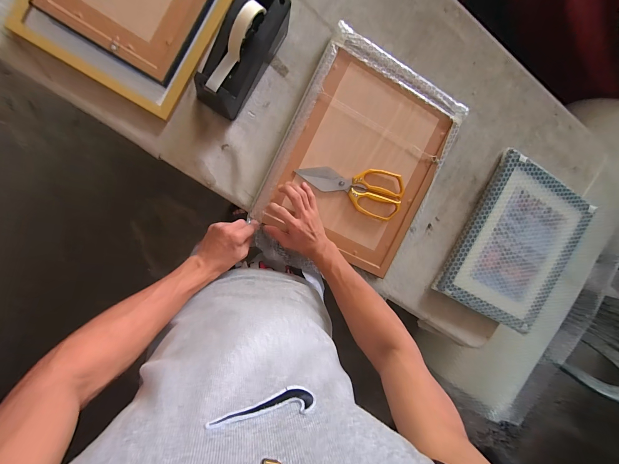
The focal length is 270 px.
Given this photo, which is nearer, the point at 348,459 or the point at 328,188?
the point at 348,459

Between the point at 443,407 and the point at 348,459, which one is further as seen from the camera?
the point at 443,407

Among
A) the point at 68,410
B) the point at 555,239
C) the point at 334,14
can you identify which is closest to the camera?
the point at 68,410

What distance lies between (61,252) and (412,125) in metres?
1.844

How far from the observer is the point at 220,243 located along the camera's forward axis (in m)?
0.449

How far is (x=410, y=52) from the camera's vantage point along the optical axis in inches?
22.21

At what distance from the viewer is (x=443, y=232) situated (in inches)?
24.93

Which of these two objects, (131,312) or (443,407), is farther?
(131,312)

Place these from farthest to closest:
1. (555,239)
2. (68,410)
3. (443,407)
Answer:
(555,239)
(443,407)
(68,410)

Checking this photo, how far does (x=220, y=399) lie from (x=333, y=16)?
656 mm

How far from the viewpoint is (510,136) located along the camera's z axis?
0.637m

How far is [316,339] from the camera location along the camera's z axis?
382mm

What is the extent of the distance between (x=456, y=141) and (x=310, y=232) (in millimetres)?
394

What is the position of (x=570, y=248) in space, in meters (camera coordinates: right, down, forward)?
(0.661, 0.043, 0.684)

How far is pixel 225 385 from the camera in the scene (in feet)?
0.718

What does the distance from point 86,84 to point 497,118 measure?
0.834 metres

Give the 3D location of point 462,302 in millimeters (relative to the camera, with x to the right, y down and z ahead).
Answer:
(361, 166, 638)

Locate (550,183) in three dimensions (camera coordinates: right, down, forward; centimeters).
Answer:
(57.2, -11.6, 64.3)

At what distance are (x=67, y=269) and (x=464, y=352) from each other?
1954 millimetres

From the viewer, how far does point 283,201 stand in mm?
539

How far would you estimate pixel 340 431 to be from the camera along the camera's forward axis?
0.188 m

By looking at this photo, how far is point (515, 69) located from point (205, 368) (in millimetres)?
822

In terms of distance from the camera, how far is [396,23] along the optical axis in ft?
1.799
